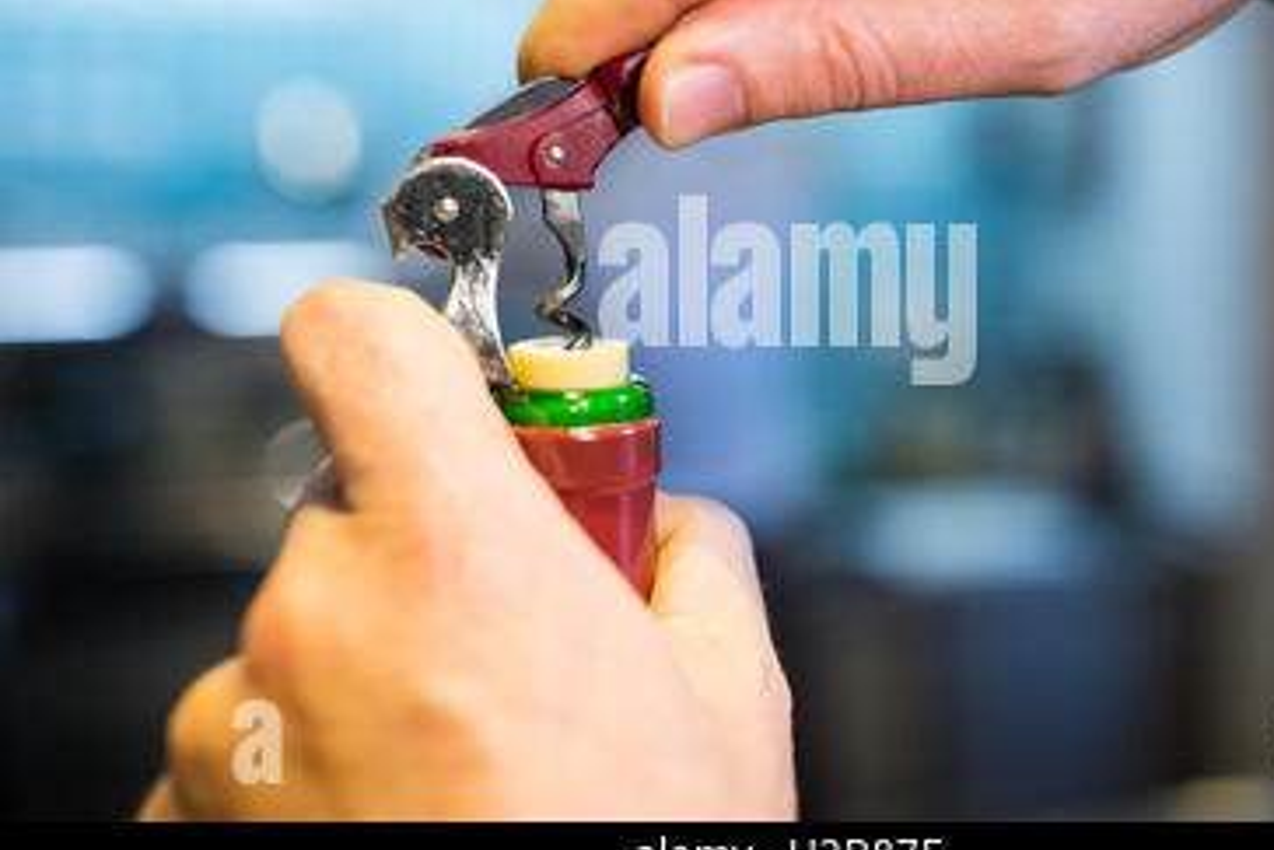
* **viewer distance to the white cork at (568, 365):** 355 millimetres
